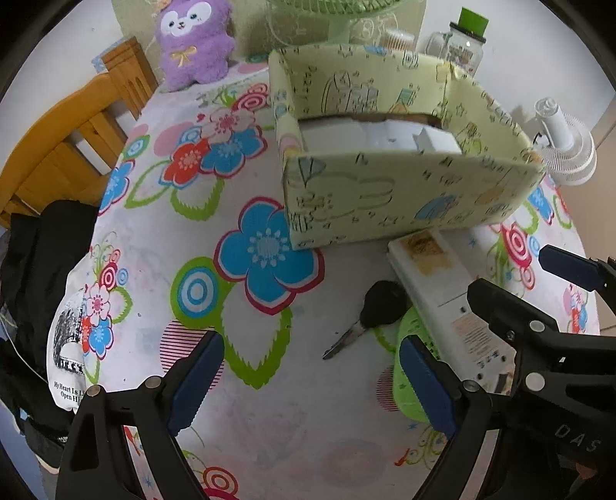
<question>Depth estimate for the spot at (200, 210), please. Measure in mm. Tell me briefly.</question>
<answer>Maybe 192 mm.</answer>
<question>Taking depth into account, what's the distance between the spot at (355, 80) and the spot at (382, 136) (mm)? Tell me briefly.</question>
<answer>That's roughly 67 mm.</answer>
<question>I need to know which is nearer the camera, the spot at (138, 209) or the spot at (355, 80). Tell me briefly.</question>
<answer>The spot at (355, 80).</answer>
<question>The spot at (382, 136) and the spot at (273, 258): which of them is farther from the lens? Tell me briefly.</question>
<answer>The farther one is the spot at (382, 136).</answer>
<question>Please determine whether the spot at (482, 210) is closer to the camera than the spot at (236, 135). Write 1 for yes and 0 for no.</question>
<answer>1</answer>
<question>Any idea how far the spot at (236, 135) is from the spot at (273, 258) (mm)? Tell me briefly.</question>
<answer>It's about 157 mm.</answer>
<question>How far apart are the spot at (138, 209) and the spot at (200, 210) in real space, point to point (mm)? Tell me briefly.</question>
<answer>The distance is about 82 mm.</answer>
